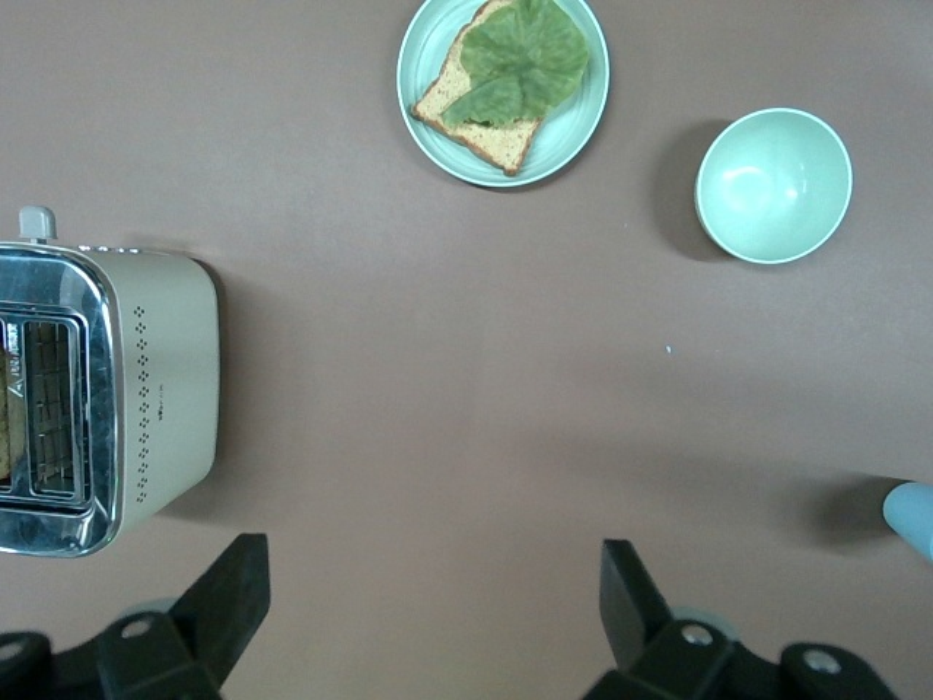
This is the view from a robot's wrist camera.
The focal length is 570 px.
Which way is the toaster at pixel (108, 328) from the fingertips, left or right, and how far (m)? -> Left 0.264 m
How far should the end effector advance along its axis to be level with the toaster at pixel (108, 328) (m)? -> 0.265 m
